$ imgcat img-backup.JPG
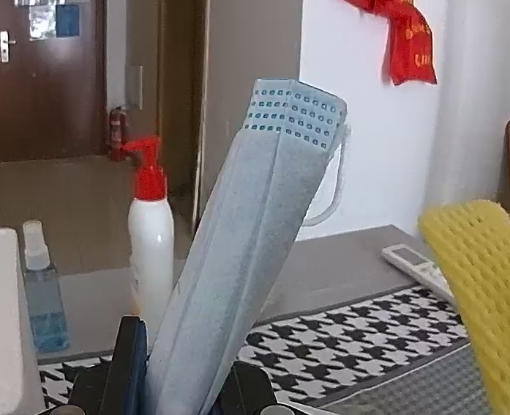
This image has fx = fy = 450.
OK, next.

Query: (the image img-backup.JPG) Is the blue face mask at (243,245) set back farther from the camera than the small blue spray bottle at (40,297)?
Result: No.
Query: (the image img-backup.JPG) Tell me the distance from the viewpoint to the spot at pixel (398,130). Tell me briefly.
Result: About 1.70 metres from the camera.
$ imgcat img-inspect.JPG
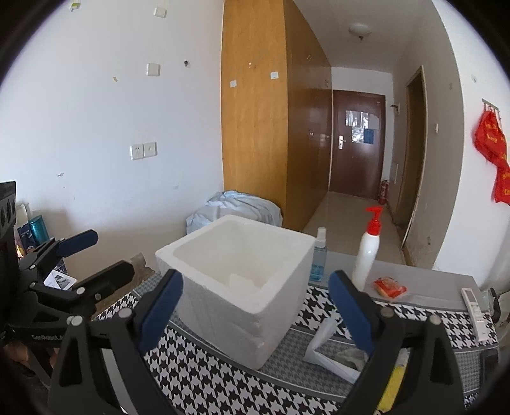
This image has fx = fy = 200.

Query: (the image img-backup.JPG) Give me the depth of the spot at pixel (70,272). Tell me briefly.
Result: The spot at pixel (70,272) sits about 1.92 metres away.
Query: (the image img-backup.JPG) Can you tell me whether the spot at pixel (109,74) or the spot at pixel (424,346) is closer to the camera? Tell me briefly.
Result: The spot at pixel (424,346) sits closer.
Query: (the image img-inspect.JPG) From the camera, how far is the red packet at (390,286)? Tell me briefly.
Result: 0.34 metres from the camera.
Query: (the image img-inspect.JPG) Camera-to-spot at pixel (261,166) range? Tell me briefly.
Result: That's 1.49 metres.
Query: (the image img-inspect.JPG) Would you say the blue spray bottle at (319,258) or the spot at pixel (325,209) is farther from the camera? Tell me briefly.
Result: The spot at pixel (325,209), it's more distant.
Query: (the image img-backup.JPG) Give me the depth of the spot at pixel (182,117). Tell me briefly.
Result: Roughly 2.85 metres from the viewpoint.
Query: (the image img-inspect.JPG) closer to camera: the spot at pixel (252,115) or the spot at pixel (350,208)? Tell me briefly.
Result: Should be the spot at pixel (252,115).
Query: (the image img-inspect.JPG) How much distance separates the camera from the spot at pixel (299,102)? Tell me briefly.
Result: About 1.41 metres from the camera.
